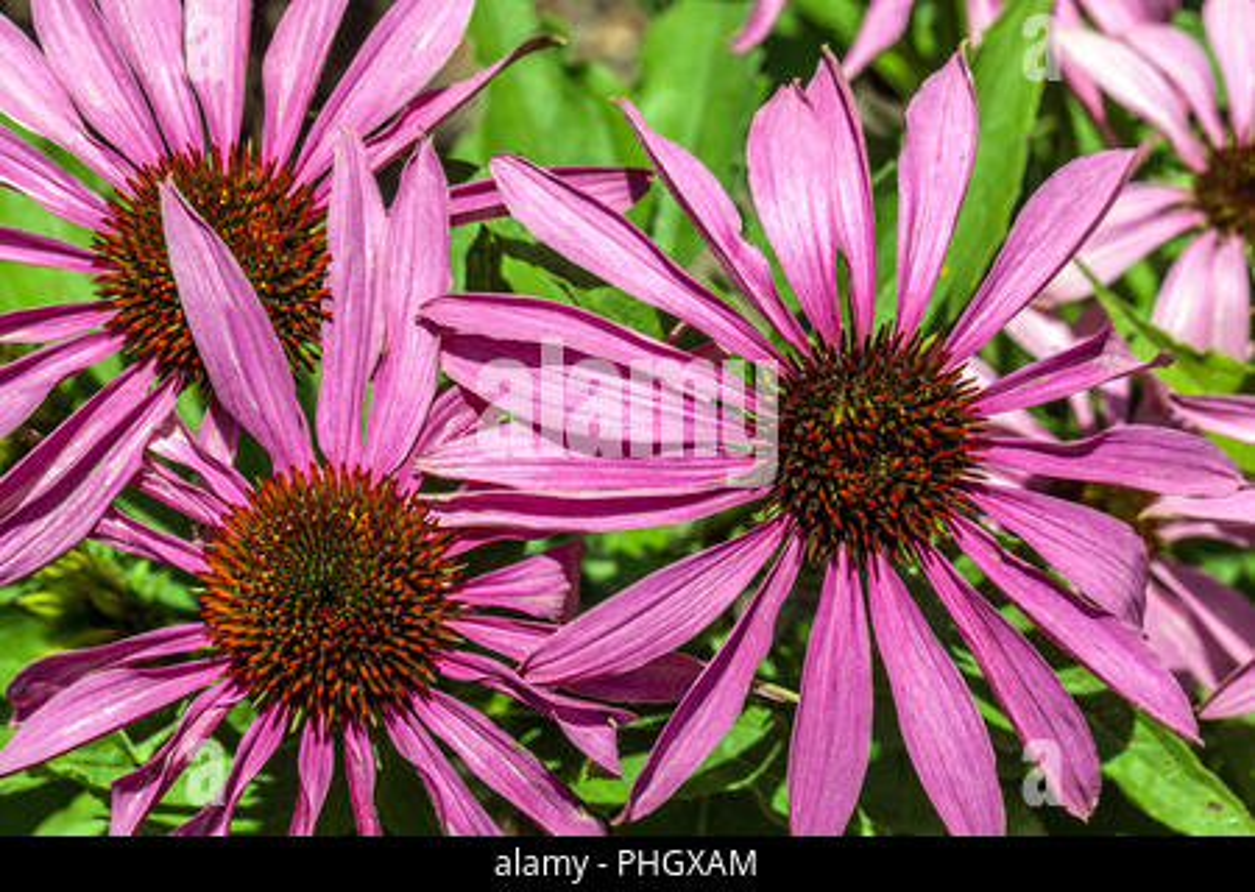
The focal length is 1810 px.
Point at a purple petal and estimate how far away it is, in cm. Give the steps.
Location: (715, 692)
Edge pixels: (631, 820), (804, 544)
Apparent span = √((804 - 631)² + (820 - 544)²) = 326 px
Actual span ≈ 3.8 cm
Distance = focal length × actual span / apparent span = 1810 × 3.8 / 326 = 21.1 cm
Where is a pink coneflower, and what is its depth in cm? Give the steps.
Location: (849, 458)
Edge pixels: (626, 107), (1083, 815)
Apparent span = √((1083 - 626)² + (815 - 107)²) = 843 px
Actual span ≈ 10.5 cm
Distance = focal length × actual span / apparent span = 1810 × 10.5 / 843 = 22.5 cm
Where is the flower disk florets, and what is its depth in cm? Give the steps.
Location: (330, 595)
Edge pixels: (218, 531), (439, 653)
Apparent span = √((439 - 218)² + (653 - 531)²) = 252 px
Actual span ≈ 3.1 cm
Distance = focal length × actual span / apparent span = 1810 × 3.1 / 252 = 22.3 cm
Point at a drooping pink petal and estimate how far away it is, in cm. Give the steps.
Location: (350, 305)
Edge pixels: (344, 466), (358, 137)
Apparent span = √((358 - 344)² + (466 - 137)²) = 329 px
Actual span ≈ 4.0 cm
Distance = focal length × actual span / apparent span = 1810 × 4.0 / 329 = 22.0 cm
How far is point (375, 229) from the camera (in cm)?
22.0
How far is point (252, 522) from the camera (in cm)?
22.5
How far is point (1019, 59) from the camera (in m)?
0.252
